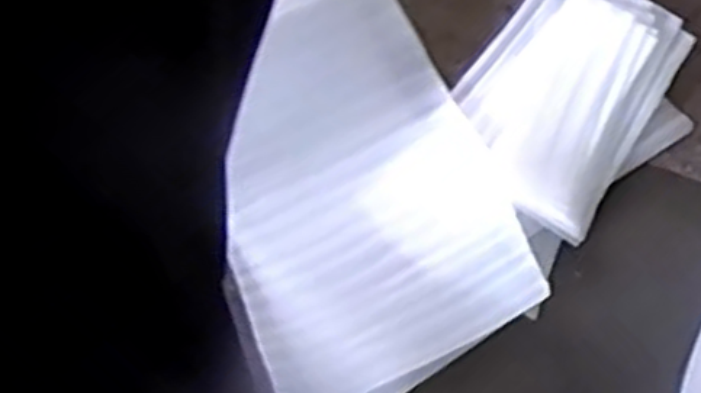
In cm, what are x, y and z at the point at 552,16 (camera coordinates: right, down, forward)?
(31.7, -28.3, 153.0)

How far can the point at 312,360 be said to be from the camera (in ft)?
4.50

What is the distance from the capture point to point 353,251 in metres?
1.46

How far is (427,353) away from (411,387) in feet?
0.17

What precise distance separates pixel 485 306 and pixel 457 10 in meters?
0.52

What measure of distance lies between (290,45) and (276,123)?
119 mm

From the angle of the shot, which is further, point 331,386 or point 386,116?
point 386,116

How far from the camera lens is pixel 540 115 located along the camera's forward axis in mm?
1487

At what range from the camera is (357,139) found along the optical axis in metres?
1.50

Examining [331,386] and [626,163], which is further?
[626,163]

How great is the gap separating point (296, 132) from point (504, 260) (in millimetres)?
362

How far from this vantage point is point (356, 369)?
1.37 m

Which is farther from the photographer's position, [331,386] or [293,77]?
[293,77]

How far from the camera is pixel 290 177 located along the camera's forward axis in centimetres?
147.3

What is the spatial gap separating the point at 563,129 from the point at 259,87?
46.1cm

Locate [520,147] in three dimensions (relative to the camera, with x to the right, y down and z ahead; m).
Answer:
(0.256, -0.074, 1.480)

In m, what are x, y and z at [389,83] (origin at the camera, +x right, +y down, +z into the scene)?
(0.060, -0.173, 1.508)

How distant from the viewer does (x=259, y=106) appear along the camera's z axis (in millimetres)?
1474

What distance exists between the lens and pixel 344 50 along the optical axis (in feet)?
4.91

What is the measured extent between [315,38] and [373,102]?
5.11 inches

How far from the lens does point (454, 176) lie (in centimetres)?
148.0
